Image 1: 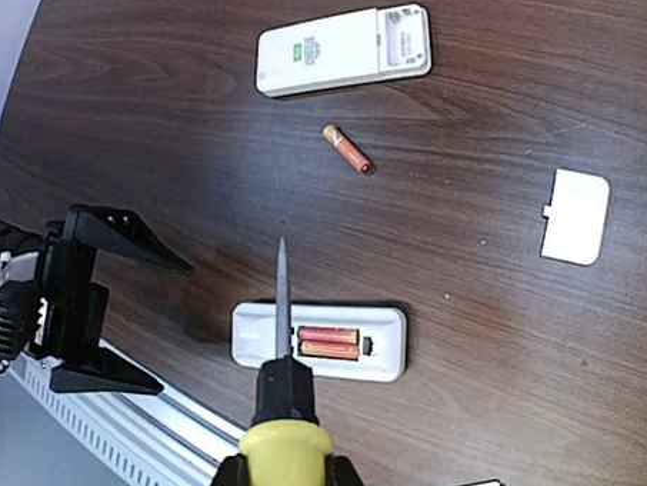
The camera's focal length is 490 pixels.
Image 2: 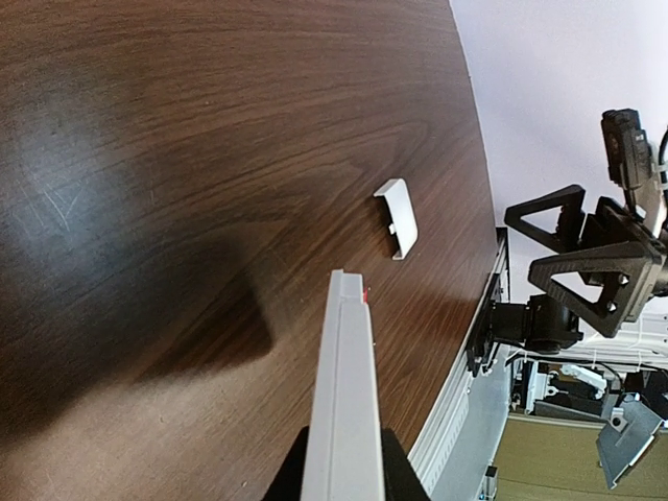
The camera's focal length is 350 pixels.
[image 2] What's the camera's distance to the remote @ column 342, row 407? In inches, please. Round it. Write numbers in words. Three inches.
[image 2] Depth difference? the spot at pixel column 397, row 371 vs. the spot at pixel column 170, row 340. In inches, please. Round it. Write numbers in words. Six inches.
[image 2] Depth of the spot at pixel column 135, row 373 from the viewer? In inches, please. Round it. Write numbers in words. Four inches.
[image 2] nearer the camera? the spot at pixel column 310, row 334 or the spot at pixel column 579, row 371 The spot at pixel column 310, row 334.
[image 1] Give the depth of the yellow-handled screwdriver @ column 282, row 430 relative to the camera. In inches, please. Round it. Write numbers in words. Three inches.
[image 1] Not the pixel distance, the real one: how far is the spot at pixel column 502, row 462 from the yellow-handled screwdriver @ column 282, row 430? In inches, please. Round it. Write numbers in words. Ten inches.
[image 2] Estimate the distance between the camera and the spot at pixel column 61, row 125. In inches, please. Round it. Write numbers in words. Three inches.
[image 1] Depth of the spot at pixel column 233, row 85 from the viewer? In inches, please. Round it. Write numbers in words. Sixteen inches.
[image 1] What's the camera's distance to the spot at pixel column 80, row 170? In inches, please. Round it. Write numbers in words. Nineteen inches.
